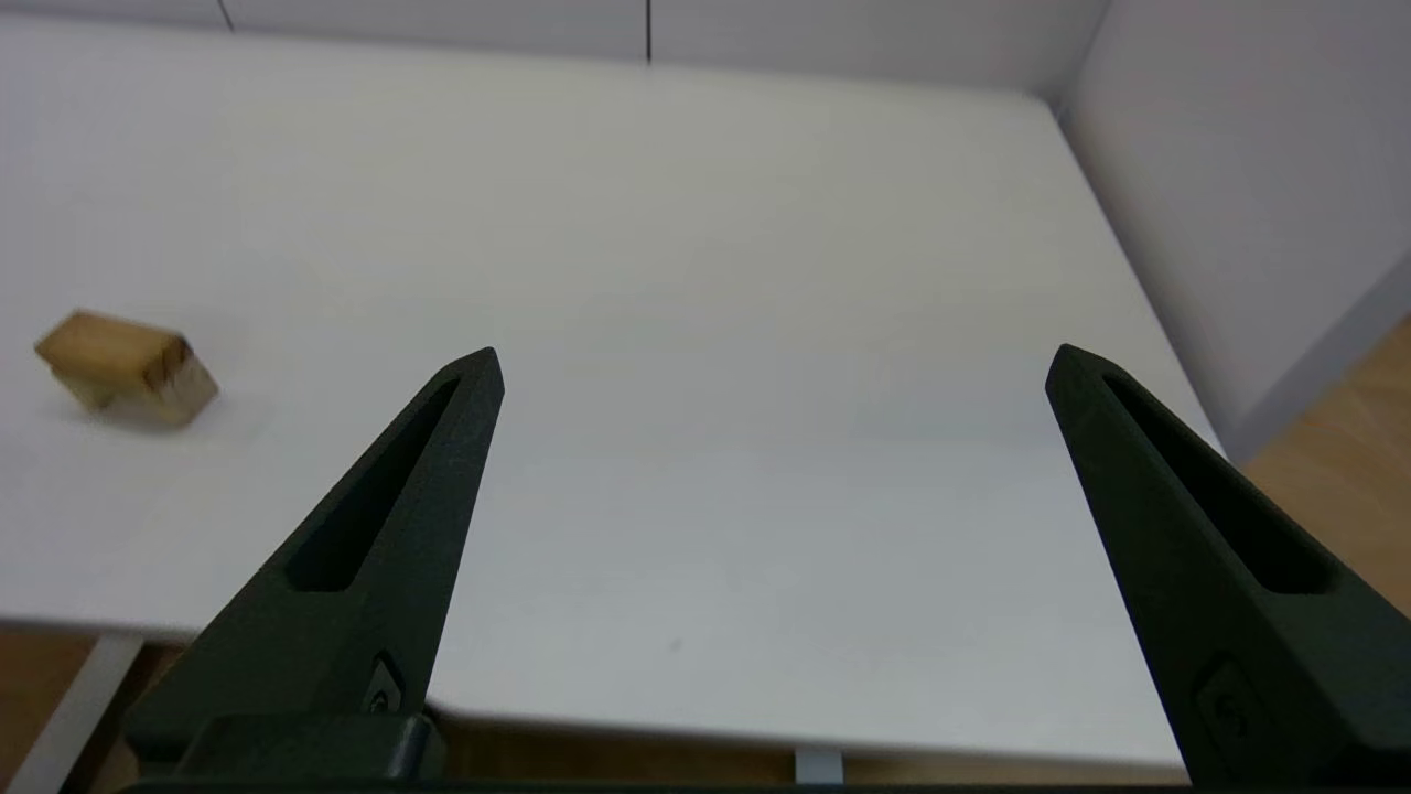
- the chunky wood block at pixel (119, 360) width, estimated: 3.9 centimeters
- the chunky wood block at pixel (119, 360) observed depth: 34.4 centimeters
